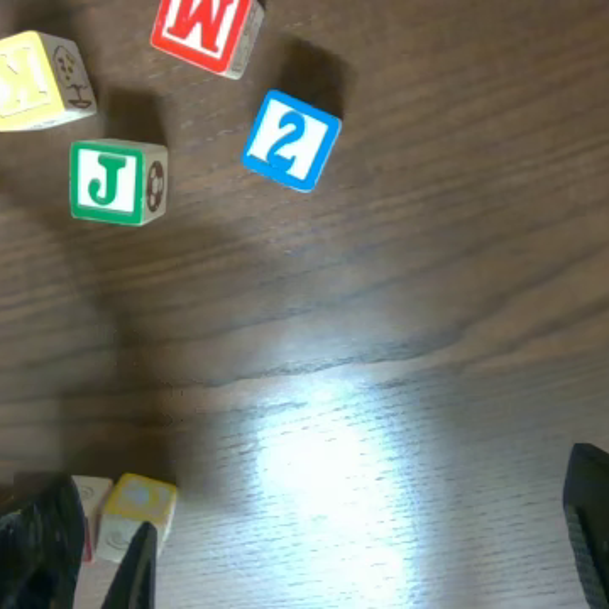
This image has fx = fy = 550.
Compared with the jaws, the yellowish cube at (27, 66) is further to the left in the image.
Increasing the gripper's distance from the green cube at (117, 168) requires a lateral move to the right.
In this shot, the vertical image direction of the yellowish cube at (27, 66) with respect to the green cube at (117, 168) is up.
